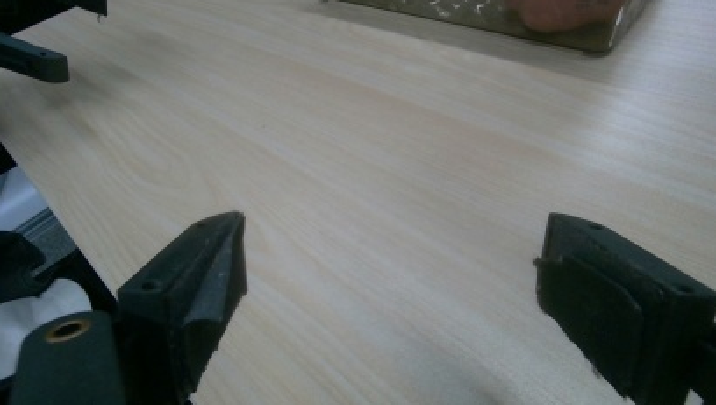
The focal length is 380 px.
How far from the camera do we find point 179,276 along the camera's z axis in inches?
2.63

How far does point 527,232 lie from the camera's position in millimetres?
171

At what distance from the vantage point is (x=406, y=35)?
0.297 meters

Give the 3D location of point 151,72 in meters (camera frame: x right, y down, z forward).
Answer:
(-0.177, -0.111, 0.325)

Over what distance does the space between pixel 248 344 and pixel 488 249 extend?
0.362ft

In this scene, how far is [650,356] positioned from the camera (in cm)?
6.6

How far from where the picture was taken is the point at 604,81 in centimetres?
22.7

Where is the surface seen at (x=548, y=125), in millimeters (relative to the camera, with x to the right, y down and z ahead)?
(105, -43, 211)

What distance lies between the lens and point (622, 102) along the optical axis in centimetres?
21.4

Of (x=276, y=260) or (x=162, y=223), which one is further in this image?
(x=162, y=223)

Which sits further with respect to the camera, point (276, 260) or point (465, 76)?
point (465, 76)

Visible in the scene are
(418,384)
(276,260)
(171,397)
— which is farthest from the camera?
(276,260)

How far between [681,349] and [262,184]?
0.189 meters

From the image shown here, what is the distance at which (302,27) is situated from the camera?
33.4 cm

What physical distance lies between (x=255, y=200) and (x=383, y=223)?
2.88 inches

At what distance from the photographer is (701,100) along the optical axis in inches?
8.08

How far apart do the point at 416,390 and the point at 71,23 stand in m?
0.539
